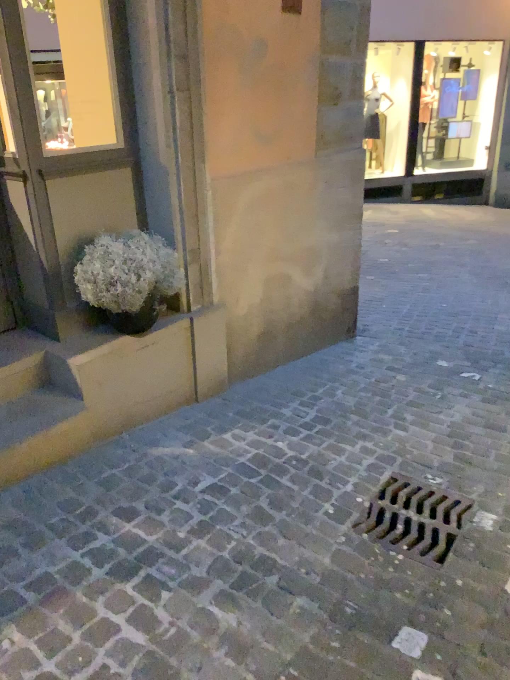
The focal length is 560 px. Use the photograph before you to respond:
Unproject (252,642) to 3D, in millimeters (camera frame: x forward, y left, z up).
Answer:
(1643, 5, -906)

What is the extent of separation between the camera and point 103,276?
7.86 feet

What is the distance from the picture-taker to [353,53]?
3467 millimetres

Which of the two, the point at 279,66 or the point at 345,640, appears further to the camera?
the point at 279,66

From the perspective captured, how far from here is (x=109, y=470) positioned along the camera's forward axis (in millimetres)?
2373

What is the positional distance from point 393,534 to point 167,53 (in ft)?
7.28

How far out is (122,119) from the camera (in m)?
2.64

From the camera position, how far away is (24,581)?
1.77 metres

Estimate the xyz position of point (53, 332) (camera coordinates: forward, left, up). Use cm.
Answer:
(264, 94, 0)

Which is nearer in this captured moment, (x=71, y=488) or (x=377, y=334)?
(x=71, y=488)

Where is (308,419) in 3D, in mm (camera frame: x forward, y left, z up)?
(2969, -286, -460)

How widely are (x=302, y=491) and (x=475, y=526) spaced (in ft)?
2.27

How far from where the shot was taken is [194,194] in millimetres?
2691

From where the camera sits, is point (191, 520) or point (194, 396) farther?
point (194, 396)

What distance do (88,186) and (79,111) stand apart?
1.95ft

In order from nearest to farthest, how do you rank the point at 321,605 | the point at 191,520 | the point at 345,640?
1. the point at 345,640
2. the point at 321,605
3. the point at 191,520

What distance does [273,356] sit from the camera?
356cm

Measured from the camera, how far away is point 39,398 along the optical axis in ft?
8.00

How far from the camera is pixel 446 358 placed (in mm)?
3963

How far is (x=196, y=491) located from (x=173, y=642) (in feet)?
2.37

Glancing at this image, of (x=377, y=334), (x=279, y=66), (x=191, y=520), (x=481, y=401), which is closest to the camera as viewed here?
(x=191, y=520)

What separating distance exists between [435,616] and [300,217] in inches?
90.9

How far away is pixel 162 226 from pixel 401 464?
163cm
